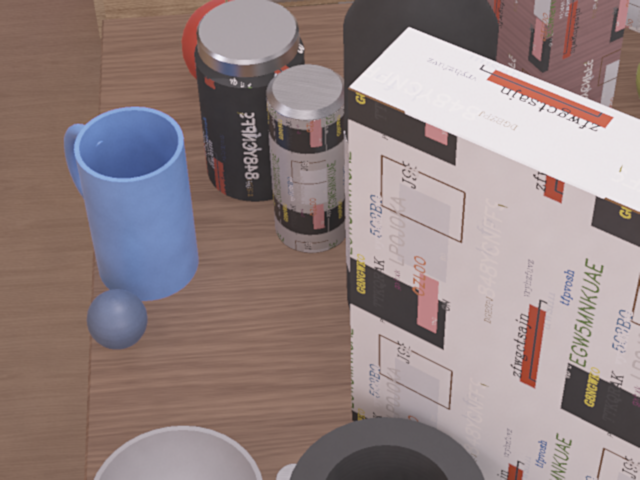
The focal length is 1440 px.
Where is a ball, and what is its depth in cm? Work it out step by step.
Pixel: (117, 319)
Edge pixels: (95, 298), (138, 340)
Size in pixels = √((138 - 95)² + (340 - 298)²) = 60 px
Physical size ≈ 3.9 cm
Distance from the camera = focal length × physical size / size in pixels = 1440 × 3.9 / 60 = 93.6 cm
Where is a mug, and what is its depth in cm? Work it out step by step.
Pixel: (137, 209)
Edge pixels: (113, 110), (167, 296)
Size in pixels = √((167 - 113)² + (296 - 110)²) = 194 px
Physical size ≈ 13.3 cm
Distance from the camera = focal length × physical size / size in pixels = 1440 × 13.3 / 194 = 98.7 cm
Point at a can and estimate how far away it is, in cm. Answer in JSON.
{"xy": [308, 157], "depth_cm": 93.9}
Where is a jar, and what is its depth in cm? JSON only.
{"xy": [239, 90], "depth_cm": 96.2}
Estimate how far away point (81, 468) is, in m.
1.78
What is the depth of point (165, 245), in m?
0.95
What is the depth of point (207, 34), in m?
0.97
